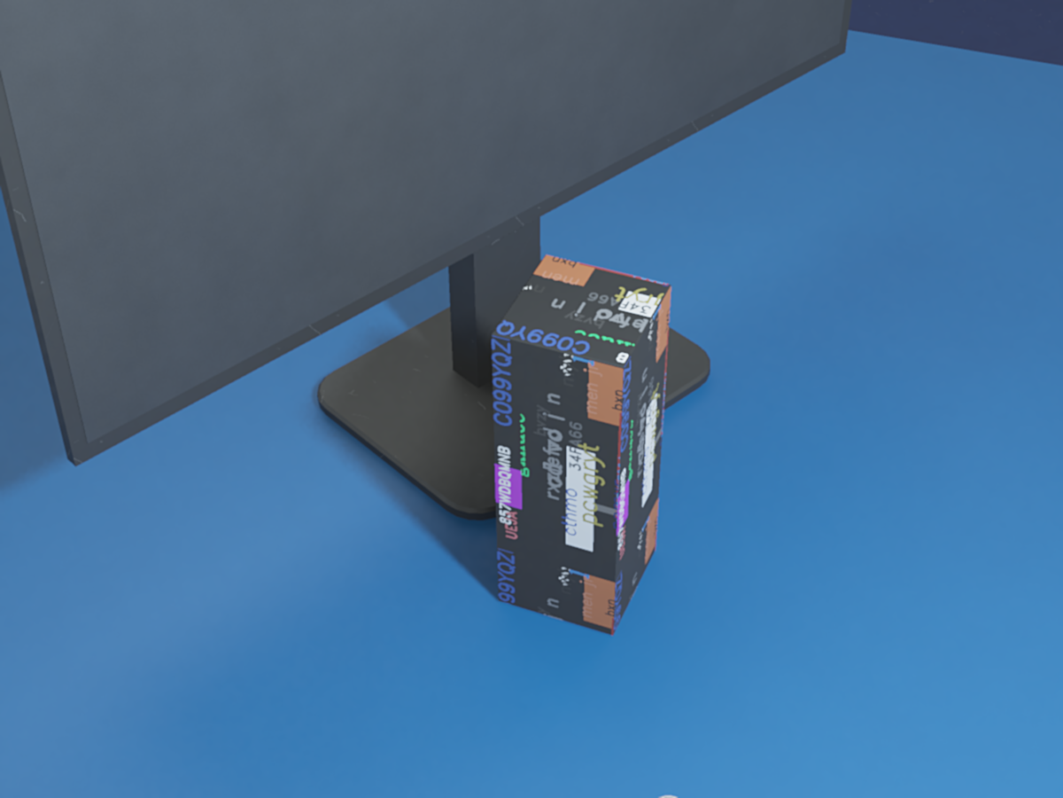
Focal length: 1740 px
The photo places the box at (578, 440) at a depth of 88.7 centimeters.
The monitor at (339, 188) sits 92.8 centimeters from the camera.
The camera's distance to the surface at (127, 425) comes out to 90.5 centimeters.
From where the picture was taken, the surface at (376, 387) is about 112.1 centimeters away.
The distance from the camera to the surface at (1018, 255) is 124.1 centimeters.
